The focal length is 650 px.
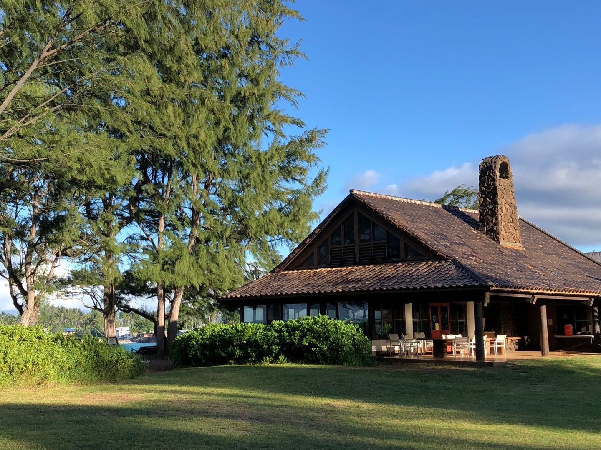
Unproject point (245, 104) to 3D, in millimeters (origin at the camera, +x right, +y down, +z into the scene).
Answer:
(-2652, -5828, 31283)

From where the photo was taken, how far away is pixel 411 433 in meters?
8.39

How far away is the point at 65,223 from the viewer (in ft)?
84.4

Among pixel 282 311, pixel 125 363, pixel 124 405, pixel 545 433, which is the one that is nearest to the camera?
pixel 545 433

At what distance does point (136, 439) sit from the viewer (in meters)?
7.65

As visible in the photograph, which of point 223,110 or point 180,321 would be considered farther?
point 180,321

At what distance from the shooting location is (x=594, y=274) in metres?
26.1

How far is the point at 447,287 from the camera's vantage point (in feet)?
60.3

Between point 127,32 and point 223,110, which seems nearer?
point 127,32

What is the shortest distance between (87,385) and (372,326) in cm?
1046

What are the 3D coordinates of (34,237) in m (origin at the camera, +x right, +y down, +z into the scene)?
(-11.09, 0.53, 26.80)

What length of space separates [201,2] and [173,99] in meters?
6.42

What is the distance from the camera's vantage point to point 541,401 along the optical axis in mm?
12362

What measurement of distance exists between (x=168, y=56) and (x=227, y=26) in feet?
25.7

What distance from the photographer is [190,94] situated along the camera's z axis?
28.6 metres

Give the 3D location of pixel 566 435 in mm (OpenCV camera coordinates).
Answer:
(3410, 2706, 8432)

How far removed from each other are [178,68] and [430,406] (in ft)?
63.0

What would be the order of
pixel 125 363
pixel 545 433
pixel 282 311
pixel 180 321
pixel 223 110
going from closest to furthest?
pixel 545 433
pixel 125 363
pixel 282 311
pixel 223 110
pixel 180 321

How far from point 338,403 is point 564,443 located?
455cm

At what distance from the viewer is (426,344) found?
877 inches

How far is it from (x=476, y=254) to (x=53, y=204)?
53.5 ft

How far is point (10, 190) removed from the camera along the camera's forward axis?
24938 millimetres
